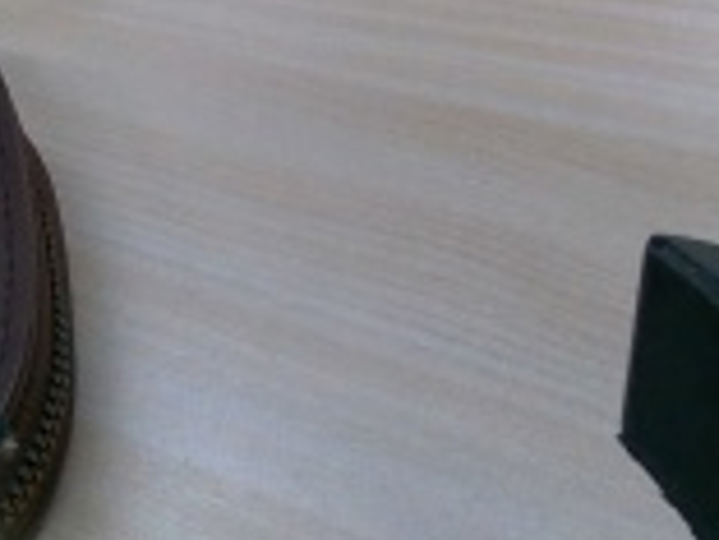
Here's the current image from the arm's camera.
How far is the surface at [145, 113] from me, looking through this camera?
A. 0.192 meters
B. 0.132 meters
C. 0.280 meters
A. 0.192 meters
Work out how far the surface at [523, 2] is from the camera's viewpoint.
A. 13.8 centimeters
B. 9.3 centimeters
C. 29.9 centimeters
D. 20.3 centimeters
D. 20.3 centimeters
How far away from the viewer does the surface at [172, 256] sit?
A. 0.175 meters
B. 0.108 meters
A. 0.175 meters
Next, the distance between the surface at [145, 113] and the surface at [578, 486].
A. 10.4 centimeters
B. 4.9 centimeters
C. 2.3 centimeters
A. 10.4 centimeters
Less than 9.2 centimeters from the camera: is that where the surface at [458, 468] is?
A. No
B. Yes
A. No
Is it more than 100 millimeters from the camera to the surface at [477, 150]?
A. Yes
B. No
A. Yes
